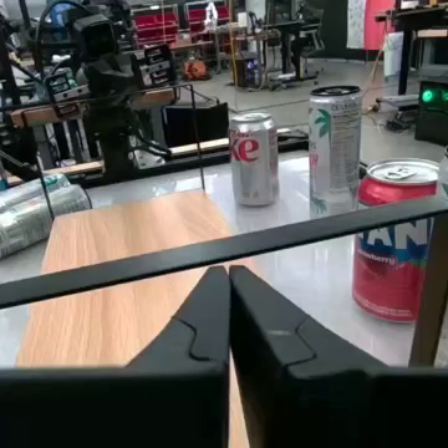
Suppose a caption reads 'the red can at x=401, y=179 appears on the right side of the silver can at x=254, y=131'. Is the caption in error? no
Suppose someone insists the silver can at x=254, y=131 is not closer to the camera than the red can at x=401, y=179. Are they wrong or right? right
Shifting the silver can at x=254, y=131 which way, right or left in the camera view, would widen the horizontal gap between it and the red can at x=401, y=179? left
